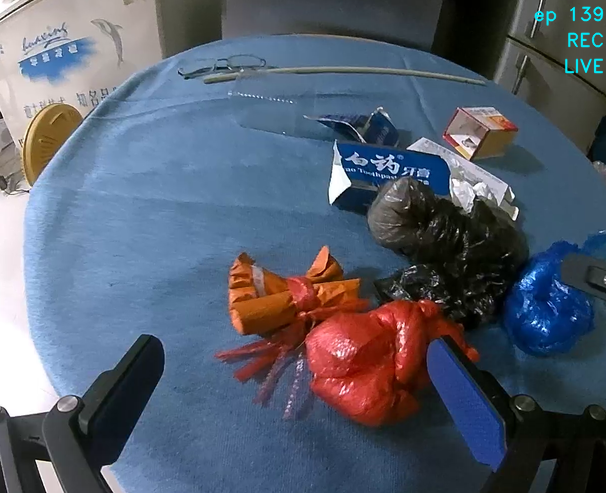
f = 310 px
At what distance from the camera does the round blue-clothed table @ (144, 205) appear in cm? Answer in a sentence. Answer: By my estimate, the round blue-clothed table @ (144, 205) is 21.8 centimeters from the camera.
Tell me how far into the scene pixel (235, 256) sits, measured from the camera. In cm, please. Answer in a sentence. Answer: The z-distance from the camera to pixel (235, 256) is 19.5 centimeters.
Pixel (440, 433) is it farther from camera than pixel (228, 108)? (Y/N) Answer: N
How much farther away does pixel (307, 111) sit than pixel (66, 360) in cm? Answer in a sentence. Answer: In this image, pixel (307, 111) is behind pixel (66, 360) by roughly 13.0 centimeters.
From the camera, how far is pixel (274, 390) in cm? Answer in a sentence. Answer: The image puts pixel (274, 390) at a depth of 14.4 centimeters.
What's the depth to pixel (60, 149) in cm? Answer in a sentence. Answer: The camera is separated from pixel (60, 149) by 25.0 centimeters.
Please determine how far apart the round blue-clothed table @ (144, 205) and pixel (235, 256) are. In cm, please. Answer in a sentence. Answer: The round blue-clothed table @ (144, 205) and pixel (235, 256) are 9.1 centimeters apart.
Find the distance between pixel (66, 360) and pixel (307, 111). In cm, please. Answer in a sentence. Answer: Pixel (66, 360) and pixel (307, 111) are 27.4 centimeters apart.
